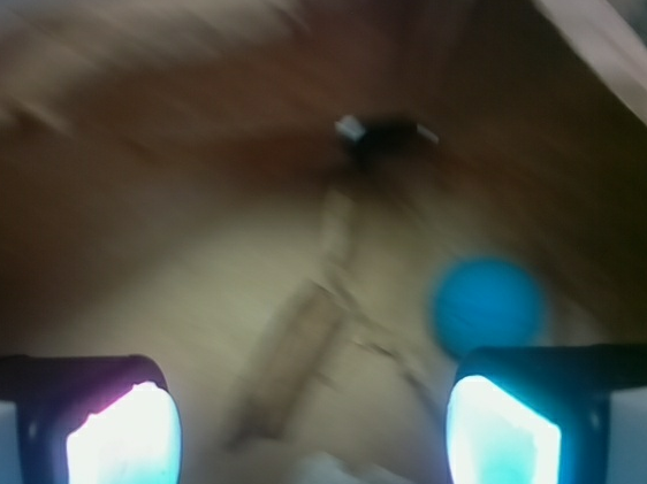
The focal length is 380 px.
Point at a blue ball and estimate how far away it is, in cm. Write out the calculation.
Position in the image: (487, 301)
Endpoints: (430, 315), (542, 293)
Span in pixels = √((542 − 430)² + (315 − 293)²) = 114 px
True span ≈ 4.1 cm
Depth = focal length × true span ÷ span in pixels = 380 × 4.1 ÷ 114 = 13.7 cm
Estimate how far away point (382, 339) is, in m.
0.154
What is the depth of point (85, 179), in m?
0.118
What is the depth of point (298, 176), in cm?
17.6
